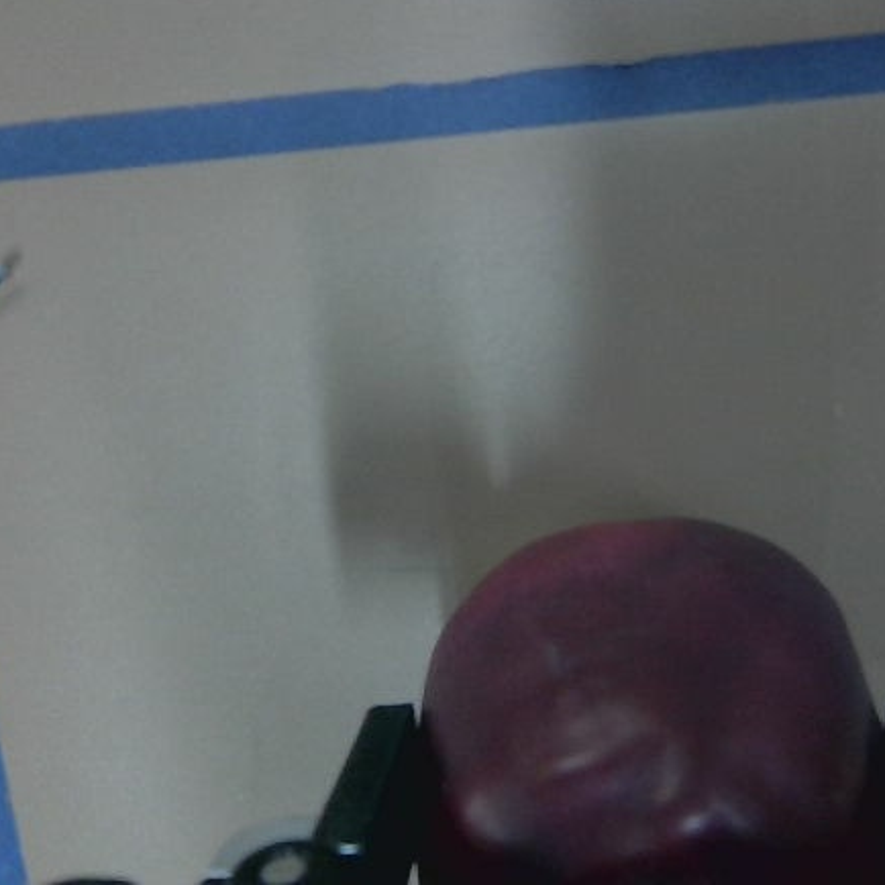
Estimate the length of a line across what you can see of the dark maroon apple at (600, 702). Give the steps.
Actual size: about 6.9 cm
Endpoints: (425, 702), (869, 702)
Apparent size = 869 - 425 = 444 px
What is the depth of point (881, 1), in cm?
16.0
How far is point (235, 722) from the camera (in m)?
0.19
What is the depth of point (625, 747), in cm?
12.7
